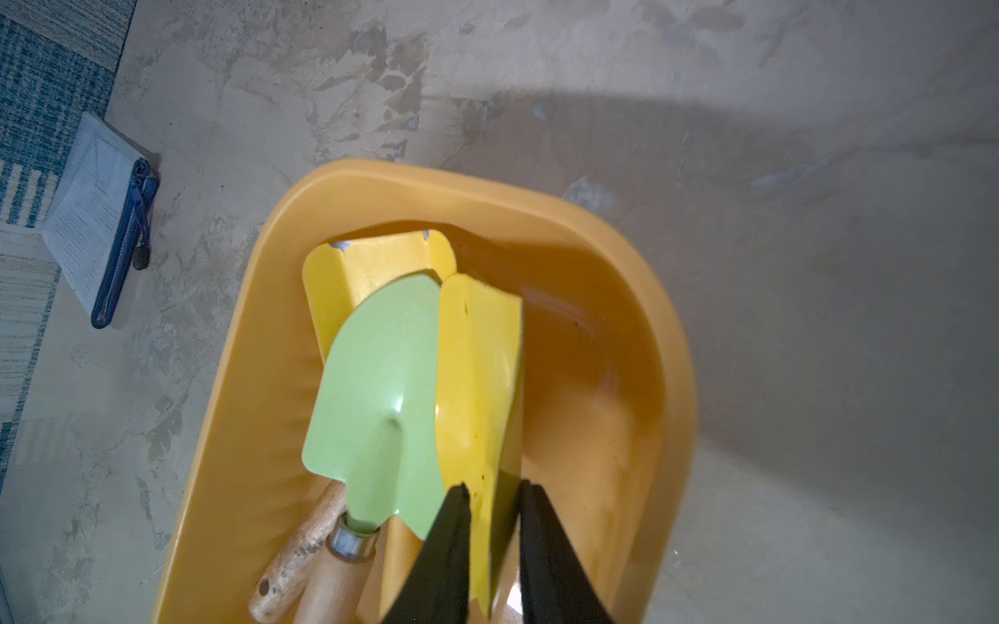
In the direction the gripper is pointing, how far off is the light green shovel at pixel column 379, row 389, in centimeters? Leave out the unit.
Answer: 5.5
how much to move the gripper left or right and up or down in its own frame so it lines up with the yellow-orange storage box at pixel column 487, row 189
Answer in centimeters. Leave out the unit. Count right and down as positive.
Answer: (-0.3, -7.2)
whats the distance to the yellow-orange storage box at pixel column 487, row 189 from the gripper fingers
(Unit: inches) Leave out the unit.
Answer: 3.2
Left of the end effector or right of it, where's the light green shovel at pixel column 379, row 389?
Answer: left
